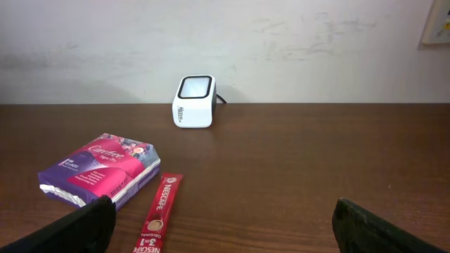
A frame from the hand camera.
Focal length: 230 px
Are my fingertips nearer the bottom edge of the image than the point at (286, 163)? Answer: yes
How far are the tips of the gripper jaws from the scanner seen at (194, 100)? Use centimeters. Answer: about 42.6 cm
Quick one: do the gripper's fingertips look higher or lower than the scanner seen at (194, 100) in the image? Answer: lower
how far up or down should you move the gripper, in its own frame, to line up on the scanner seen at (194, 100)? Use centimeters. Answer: down by 8.9 cm
